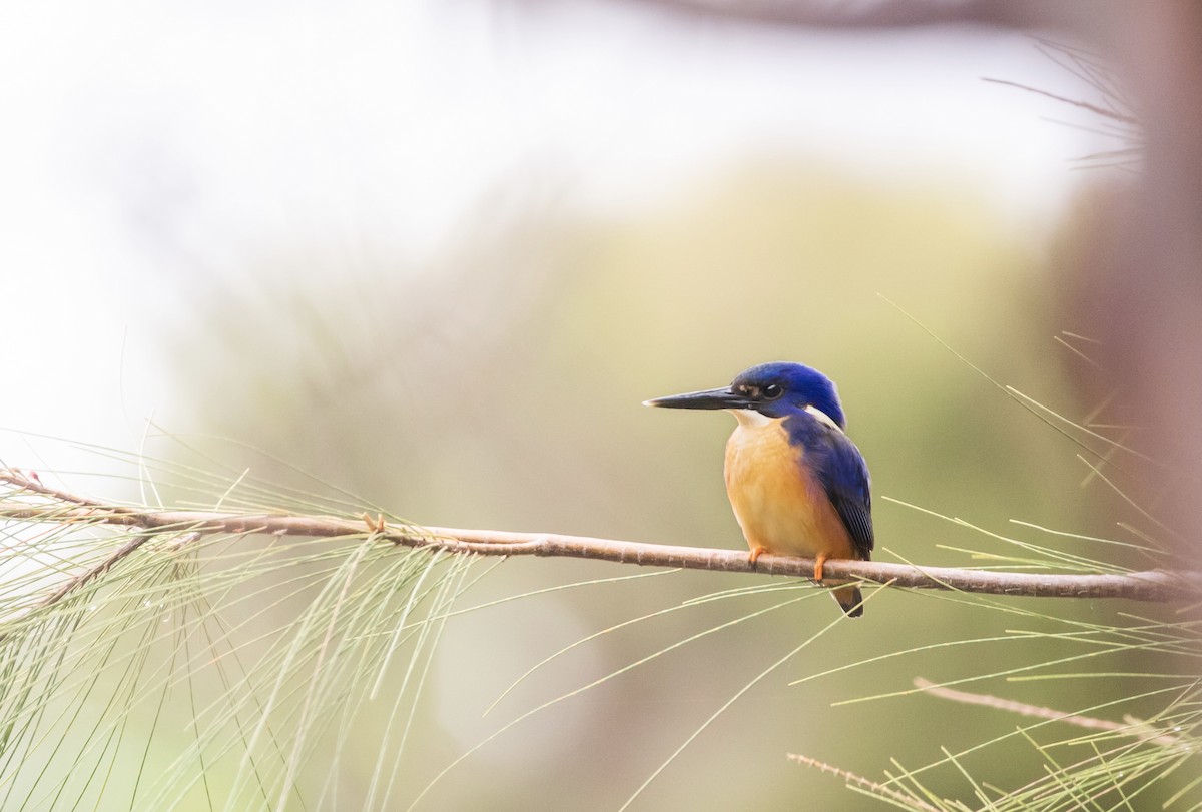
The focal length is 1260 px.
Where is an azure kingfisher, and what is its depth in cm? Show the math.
Location: (793, 469)
Edge pixels: (745, 372), (863, 613)
Apparent size = sqrt((863 - 745)**2 + (613 - 372)**2) = 268 px
Real size ~ 11.8 cm
Distance = focal length * real size / apparent size = 1260 * 11.8 / 268 = 55.5 cm
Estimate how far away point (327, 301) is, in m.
0.535
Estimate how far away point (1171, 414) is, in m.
0.331
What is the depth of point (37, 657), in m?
0.361
